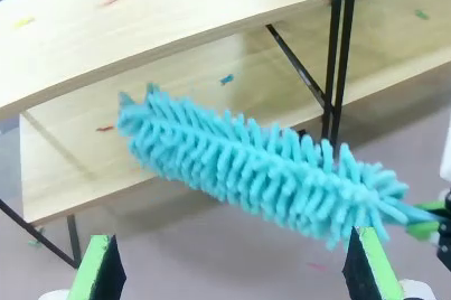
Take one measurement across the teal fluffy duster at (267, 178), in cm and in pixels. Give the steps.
Real span ≈ 7.6 cm
Opposite edges: (253, 213), (288, 129)
Span in the image = √((288 − 253)² + (213 − 129)²) = 91 px
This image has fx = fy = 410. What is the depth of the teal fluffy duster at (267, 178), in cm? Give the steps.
Depth = focal length × real span / span in the image = 410 × 7.6 / 91 = 34.2 cm
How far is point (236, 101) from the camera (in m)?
0.52
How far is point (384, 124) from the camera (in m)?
0.66
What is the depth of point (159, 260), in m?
0.57
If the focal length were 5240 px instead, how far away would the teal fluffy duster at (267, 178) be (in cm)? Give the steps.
Depth = focal length × real span / span in the image = 5240 × 7.6 / 91 = 437.6 cm
